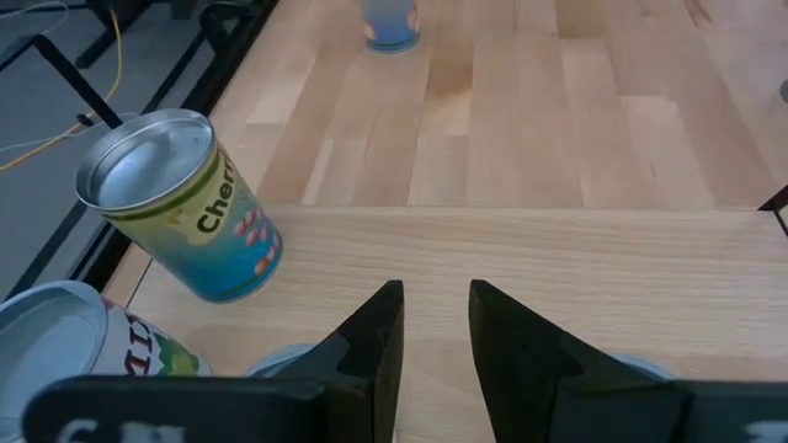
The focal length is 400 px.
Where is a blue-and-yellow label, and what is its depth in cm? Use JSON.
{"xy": [186, 203], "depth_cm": 18.4}
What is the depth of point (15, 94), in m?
2.199
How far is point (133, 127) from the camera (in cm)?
20.3
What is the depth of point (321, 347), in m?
0.068
